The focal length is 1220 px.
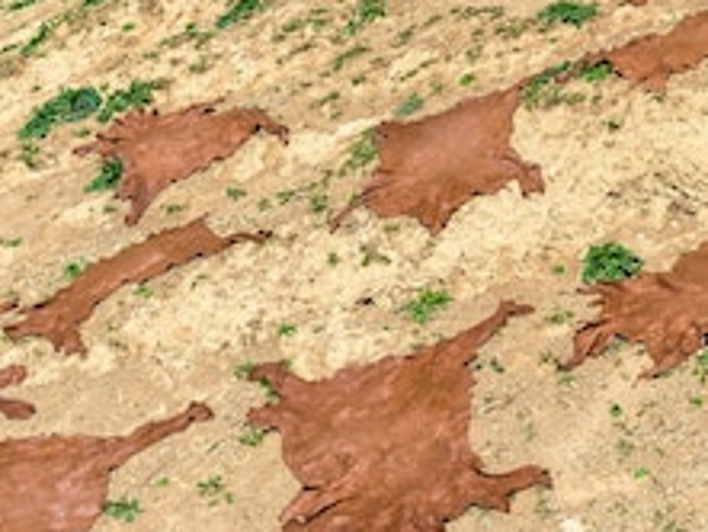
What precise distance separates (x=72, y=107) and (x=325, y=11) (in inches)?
199

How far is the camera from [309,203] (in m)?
17.3

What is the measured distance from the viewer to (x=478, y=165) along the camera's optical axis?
1632cm

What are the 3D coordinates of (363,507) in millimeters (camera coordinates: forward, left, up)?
(12517, -112, -2395)

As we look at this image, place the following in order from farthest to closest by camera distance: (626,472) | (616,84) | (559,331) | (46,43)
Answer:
(46,43) → (616,84) → (559,331) → (626,472)

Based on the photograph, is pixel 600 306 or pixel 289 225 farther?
pixel 289 225

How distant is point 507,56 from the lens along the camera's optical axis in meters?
19.0

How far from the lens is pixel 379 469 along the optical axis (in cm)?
1285

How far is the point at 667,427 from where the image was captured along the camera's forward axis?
39.6ft

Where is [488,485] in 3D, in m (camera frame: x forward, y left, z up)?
(12.15, -1.33, -2.12)

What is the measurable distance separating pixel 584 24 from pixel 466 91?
7.28 ft

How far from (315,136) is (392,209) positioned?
3203mm

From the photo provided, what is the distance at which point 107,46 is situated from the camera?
25.0 meters

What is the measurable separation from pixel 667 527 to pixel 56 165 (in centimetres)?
1376

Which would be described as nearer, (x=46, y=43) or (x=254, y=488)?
(x=254, y=488)

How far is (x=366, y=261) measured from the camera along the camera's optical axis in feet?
51.9

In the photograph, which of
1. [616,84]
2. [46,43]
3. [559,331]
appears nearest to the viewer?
[559,331]

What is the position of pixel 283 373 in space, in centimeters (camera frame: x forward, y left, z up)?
(1479, 82, -125)

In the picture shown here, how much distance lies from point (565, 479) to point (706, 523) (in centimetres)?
158

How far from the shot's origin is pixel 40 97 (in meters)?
24.3

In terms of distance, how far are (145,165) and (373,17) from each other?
5208 millimetres

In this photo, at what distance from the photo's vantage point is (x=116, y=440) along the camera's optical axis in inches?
575
